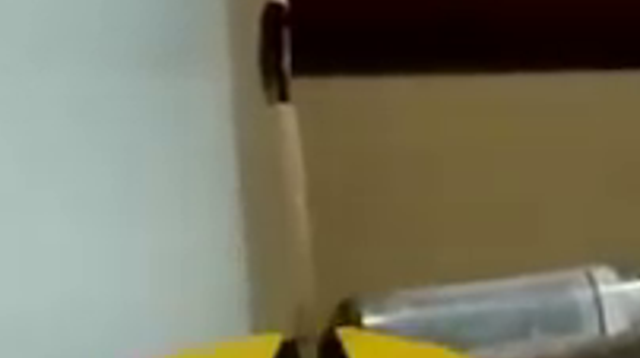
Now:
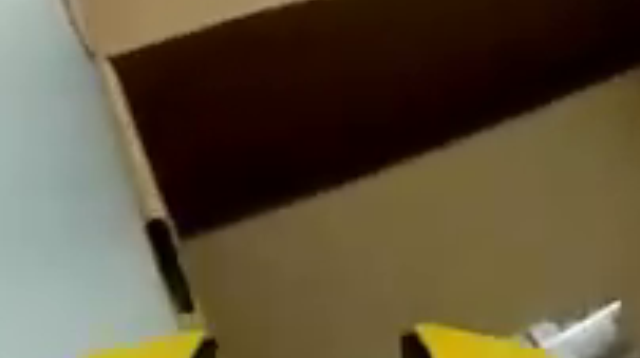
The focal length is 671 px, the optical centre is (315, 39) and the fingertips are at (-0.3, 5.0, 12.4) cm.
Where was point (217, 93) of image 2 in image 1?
out of view
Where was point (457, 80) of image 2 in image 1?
[576, 10]
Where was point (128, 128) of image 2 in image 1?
out of view
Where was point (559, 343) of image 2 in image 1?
[616, 293]
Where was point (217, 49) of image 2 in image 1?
out of view
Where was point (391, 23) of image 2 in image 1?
out of view
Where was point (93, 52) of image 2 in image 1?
out of view
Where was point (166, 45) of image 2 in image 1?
out of view
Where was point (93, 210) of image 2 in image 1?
[191, 30]
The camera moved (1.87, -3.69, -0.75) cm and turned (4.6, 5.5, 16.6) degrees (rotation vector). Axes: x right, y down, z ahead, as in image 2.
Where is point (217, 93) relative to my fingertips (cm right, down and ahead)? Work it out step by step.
Match in image 1: out of view, so can't triangulate
Depth ≈ 23.7 cm
Right of the camera = (x - centre x) * depth / focal length = (217 - 315) * 23.7 / 671 = -3.5 cm
Down from the camera = (y - centre y) * depth / focal length = (93 - 39) * 23.7 / 671 = 1.9 cm
From the fingertips = (right, down, depth) - fingertips = (-3.5, 1.9, 23.7) - (-0.3, 5.0, 12.4) = (-3.2, -3.1, 11.3) cm
Between the fingers? no
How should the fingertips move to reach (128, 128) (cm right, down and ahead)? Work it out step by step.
Match in image 1: out of view, so can't triangulate
Depth ≈ 18.8 cm
Right of the camera ≈ -5.4 cm
Down from the camera ≈ 2.6 cm
From the fingertips = (right, down, depth) - fingertips = (-5.4, 2.6, 18.8) - (-0.3, 5.0, 12.4) = (-5.1, -2.4, 6.4) cm
Between the fingers? no
